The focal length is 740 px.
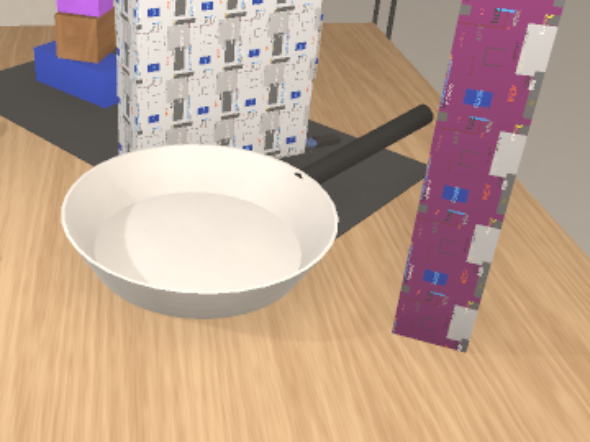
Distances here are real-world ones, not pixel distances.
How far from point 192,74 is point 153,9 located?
0.082 m

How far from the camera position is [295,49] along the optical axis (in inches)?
30.17

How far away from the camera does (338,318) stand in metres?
0.618

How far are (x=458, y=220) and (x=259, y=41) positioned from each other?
300 millimetres

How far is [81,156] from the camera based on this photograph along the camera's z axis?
2.604ft

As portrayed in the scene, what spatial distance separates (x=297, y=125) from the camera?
820 mm

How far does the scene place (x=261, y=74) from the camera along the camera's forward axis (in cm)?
76.0

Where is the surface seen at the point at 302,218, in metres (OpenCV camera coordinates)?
(0.005, -0.003, 0.701)

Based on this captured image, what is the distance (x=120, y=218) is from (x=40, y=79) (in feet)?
1.194

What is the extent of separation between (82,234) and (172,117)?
0.163 meters

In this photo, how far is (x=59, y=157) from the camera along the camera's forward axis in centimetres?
78.9

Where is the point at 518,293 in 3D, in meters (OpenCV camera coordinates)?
(0.183, 0.059, 0.673)

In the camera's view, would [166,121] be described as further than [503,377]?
Yes

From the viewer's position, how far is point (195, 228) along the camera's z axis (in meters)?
0.692

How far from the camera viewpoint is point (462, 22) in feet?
1.553
